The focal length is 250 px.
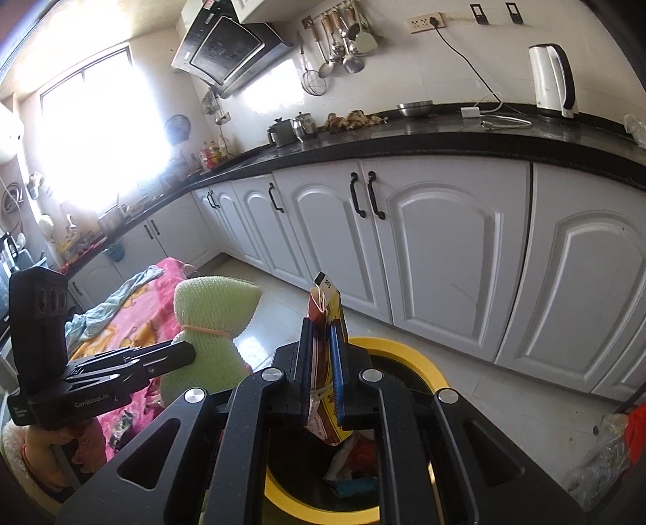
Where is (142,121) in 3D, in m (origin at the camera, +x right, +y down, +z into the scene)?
(-1.717, -1.384, 1.610)

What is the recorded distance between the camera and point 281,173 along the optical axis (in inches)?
31.68

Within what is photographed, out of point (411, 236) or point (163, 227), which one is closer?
point (411, 236)

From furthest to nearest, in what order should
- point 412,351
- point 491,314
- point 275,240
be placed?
point 275,240, point 491,314, point 412,351

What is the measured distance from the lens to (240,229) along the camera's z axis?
138.8 cm

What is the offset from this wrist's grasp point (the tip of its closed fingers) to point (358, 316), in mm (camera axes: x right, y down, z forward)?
(170, 194, 967)

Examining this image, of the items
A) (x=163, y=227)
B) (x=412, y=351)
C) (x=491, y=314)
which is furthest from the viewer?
(x=163, y=227)

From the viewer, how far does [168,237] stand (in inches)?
65.12

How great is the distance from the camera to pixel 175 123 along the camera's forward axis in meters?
1.823

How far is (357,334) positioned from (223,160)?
1.846 metres

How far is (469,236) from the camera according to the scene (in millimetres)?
462

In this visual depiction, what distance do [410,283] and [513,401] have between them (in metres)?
0.542

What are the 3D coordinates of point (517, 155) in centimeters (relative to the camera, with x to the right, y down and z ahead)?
(32.9, -18.4, 28.4)

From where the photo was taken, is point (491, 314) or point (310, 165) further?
point (310, 165)

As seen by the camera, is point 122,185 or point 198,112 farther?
point 198,112

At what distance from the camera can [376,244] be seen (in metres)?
0.695

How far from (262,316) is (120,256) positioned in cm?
119.1

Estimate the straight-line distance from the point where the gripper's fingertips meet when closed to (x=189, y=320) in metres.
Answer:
0.119

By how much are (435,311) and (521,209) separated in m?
0.406

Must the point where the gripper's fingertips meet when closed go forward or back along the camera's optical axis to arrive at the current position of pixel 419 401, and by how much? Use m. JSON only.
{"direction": "back", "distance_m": 0.061}

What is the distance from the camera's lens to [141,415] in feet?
0.857

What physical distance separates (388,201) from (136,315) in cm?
73.8

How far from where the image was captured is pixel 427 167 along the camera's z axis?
445 mm

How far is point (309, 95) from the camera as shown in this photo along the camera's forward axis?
114.7 centimetres

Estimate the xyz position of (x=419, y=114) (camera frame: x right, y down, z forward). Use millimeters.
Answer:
(356, -546, 723)

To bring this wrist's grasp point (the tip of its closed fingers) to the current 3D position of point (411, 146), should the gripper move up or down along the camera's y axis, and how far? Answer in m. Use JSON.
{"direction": "up", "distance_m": 0.269}

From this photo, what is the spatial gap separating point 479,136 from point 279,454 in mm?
594
